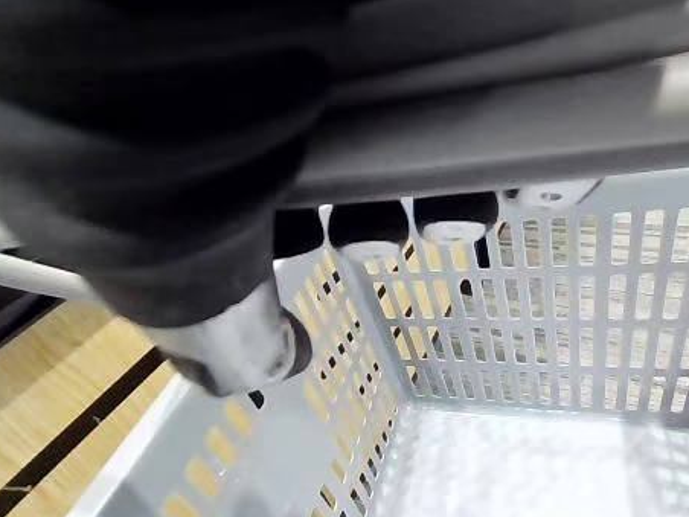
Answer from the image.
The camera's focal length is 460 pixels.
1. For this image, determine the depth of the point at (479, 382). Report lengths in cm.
About 34.8 cm.
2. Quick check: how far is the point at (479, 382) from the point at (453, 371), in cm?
About 2.1 cm.
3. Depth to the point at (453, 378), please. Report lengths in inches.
About 13.9 in.
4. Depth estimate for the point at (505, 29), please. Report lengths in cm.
About 5.4 cm.
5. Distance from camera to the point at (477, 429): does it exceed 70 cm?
No.
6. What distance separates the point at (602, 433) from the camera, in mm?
About 315 mm.
